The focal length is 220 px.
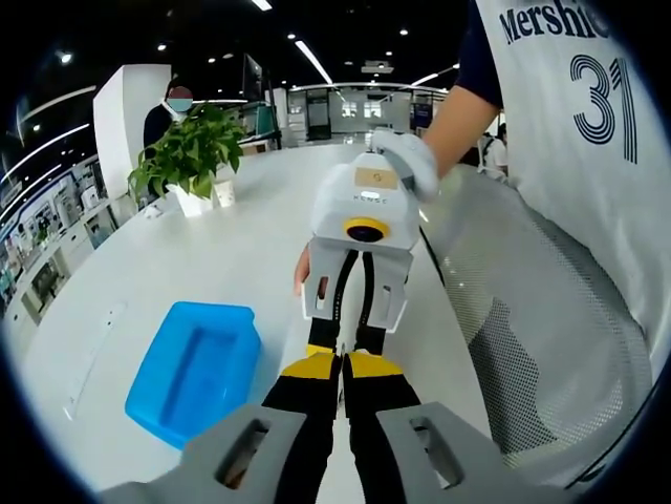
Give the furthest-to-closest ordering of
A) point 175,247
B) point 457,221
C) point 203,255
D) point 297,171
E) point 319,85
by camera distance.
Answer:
point 319,85
point 297,171
point 175,247
point 203,255
point 457,221

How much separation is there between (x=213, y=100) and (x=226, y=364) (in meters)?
6.074

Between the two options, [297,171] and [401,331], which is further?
[297,171]

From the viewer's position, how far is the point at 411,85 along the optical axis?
4478mm

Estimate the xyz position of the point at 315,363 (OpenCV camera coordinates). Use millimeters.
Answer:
(-12, 53, 98)

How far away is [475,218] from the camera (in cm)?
30.3

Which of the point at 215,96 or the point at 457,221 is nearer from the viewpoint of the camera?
the point at 457,221

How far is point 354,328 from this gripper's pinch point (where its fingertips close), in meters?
0.143

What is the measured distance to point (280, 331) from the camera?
10.05 inches

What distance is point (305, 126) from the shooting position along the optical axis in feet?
17.845

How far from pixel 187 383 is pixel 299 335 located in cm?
15.7

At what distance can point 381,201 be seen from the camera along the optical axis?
0.379ft

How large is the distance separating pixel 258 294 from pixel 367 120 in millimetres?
6221

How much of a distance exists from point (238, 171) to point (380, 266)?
3.799ft

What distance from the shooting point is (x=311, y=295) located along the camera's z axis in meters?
0.170

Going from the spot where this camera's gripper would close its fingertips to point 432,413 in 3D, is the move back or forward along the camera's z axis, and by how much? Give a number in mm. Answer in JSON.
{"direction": "back", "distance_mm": 66}

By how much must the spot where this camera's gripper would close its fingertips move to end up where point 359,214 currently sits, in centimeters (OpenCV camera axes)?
(0.7, -8.0, 0.4)

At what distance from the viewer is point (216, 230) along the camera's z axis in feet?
1.609

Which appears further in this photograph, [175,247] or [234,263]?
[175,247]

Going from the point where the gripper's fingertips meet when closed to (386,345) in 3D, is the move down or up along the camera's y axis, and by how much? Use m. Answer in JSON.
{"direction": "down", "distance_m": 0.045}

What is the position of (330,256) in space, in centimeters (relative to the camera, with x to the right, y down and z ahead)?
(-0.7, 0.2, 17.4)

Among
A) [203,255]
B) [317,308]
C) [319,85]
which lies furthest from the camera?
[319,85]

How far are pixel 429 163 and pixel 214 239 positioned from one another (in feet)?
1.563

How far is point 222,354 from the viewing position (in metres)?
0.220

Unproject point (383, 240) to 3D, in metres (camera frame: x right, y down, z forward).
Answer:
(0.029, -0.008, 0.145)

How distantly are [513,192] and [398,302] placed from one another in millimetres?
244

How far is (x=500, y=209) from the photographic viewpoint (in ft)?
0.833
